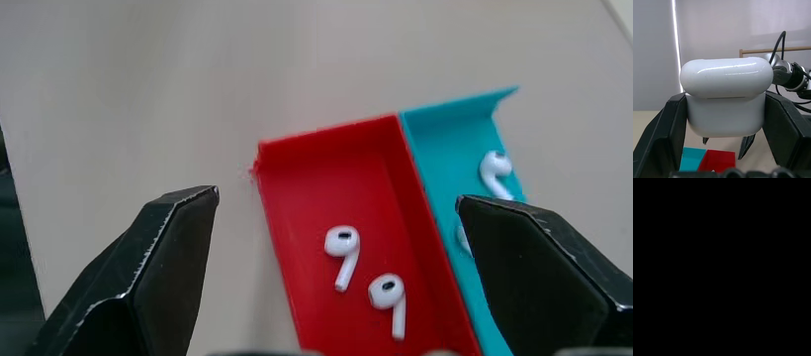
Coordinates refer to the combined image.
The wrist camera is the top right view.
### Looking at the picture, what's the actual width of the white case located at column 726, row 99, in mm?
I'd say 46mm.

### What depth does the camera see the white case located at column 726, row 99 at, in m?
It's about 0.084m away.

